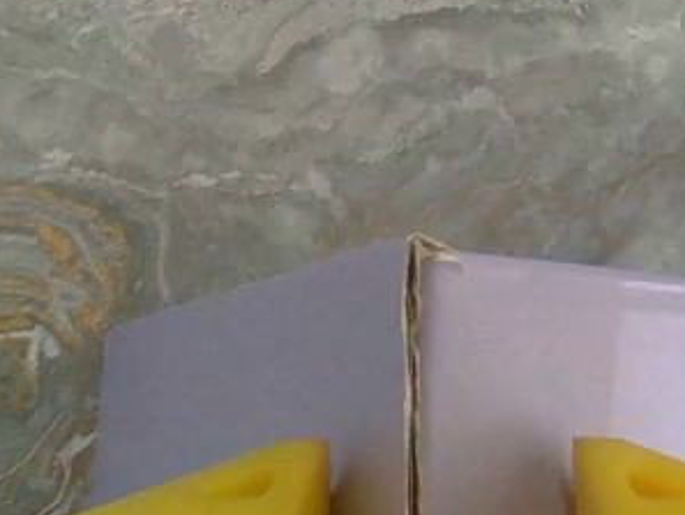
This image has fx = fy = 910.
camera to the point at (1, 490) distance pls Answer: Roughly 20.2 centimeters
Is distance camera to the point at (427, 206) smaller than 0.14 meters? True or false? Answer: False
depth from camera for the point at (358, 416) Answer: Roughly 9.5 centimeters
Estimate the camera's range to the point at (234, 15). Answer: Roughly 23.8 centimeters
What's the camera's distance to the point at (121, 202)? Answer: Roughly 22.0 centimeters
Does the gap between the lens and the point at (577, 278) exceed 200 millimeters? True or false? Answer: False
